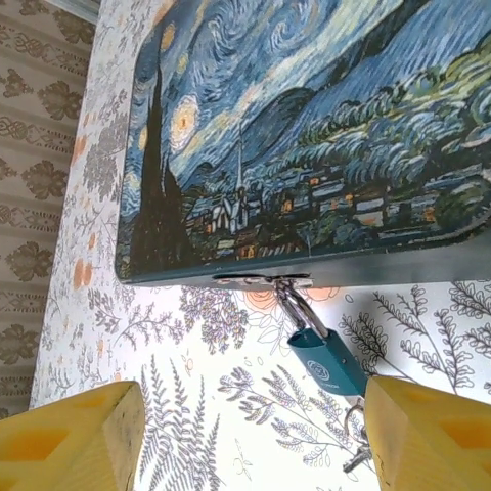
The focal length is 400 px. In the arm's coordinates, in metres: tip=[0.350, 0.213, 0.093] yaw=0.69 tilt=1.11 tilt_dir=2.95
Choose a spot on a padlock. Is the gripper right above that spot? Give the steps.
Padlock: at (324, 355)
Where the gripper would land: (272, 396)
Offset right in the picture: about -0.022 m, after correcting for the viewing angle (in raw pixels, the point is right of the landing spot)
Offset up in the picture: about 0.012 m
Picture right, in the arm's axes = (cos(yaw), sin(yaw)) = (cos(0.69), sin(0.69)) = (0.771, 0.637)
Picture up, in the arm's axes = (-sin(yaw), cos(yaw)) = (-0.637, 0.771)
Move = offset right * picture right + offset up * picture up = -0.022 * (0.771, 0.637) + 0.012 * (-0.637, 0.771) = (-0.025, -0.005) m
New position = tip + move = (0.350, 0.213) + (-0.025, -0.005) = (0.325, 0.208) m
Distance to move = sqrt((-0.025)^2 + (-0.005)^2) = 0.025 m
Lined up (within 0.02 m)? 0.025 >= 0.02, so no
